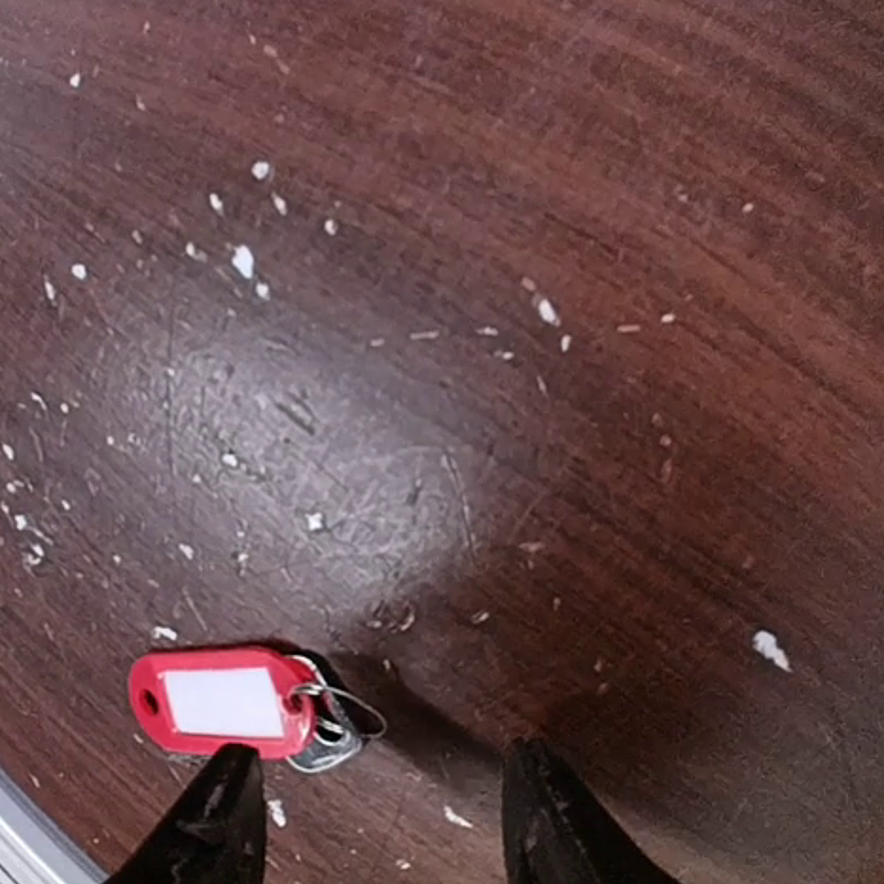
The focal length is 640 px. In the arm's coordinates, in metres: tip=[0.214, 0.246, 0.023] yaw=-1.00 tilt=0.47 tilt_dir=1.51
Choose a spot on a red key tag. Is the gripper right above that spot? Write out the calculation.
Red key tag: at (222, 703)
Spot straight below the gripper: (412, 728)
Offset right in the image ≈ -0.037 m
Offset up in the image ≈ -0.001 m
Image right, in the arm's axes = (cos(yaw), sin(yaw)) = (cos(-1.00), sin(-1.00)) = (0.540, -0.841)
Image up, in the arm's axes = (-sin(yaw), cos(yaw)) = (0.841, 0.540)
Move = offset right · image right + offset up · image up = -0.037 · (0.540, -0.841) + (-0.001) · (0.841, 0.540) = (-0.021, 0.031) m
Target = tip + move = (0.214, 0.246) + (-0.021, 0.031) = (0.193, 0.277) m
Length of the move = √((-0.021)² + 0.031²) = 0.037 m
Lined up (within 0.02 m)? 0.037 ≥ 0.02, so no
